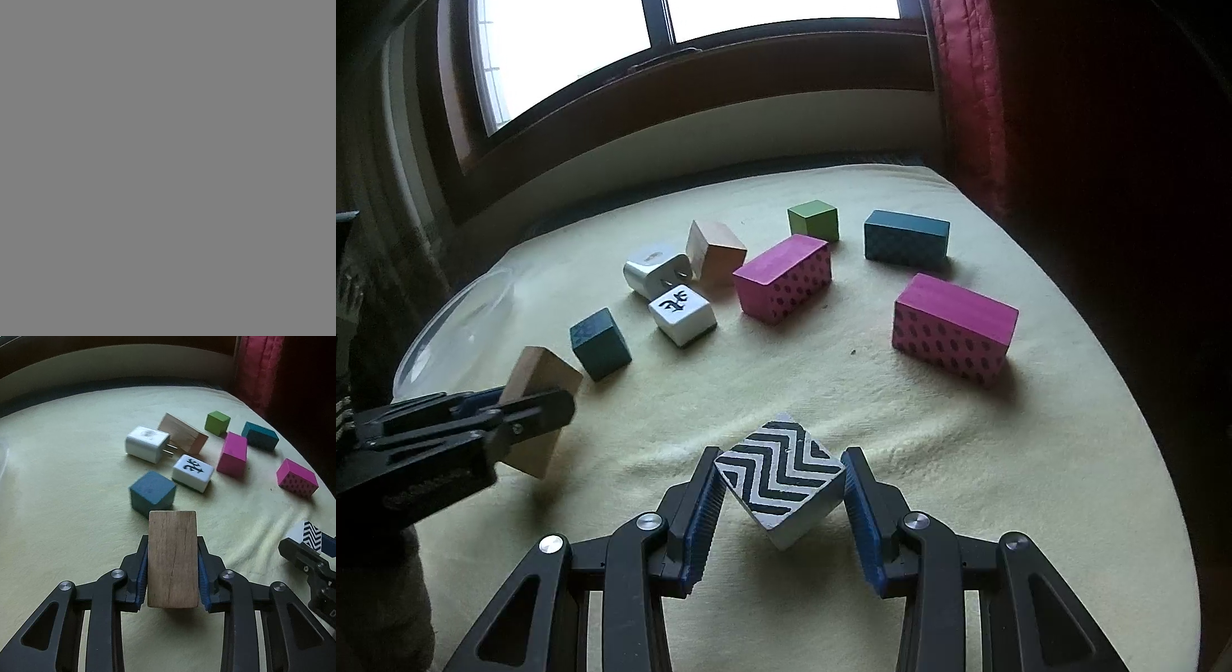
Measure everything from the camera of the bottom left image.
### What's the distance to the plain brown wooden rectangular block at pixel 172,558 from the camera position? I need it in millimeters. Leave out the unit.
94

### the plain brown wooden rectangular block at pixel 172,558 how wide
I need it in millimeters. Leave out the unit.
28

